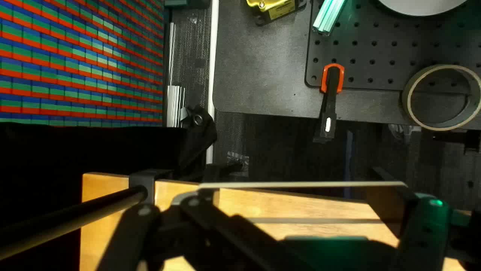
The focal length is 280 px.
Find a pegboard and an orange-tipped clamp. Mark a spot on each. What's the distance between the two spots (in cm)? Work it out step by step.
Pegboard: pixel (391, 49), depth ≈ 45.8 cm
Orange-tipped clamp: pixel (332, 84), depth ≈ 47.8 cm
Offset across the image ≈ 10.6 cm
Depth offset = 47.8 − 45.8 = 2.0 cm
Distance = √(offset across the image² + depth offset²) = √(10.6² + 2.0²) = 10.8 cm
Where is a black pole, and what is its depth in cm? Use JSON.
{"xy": [94, 210], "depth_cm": 42.9}
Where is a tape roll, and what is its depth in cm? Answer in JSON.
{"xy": [409, 98], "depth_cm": 44.1}
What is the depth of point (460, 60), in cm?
42.9
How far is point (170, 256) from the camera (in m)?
0.114
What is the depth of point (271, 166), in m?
1.638
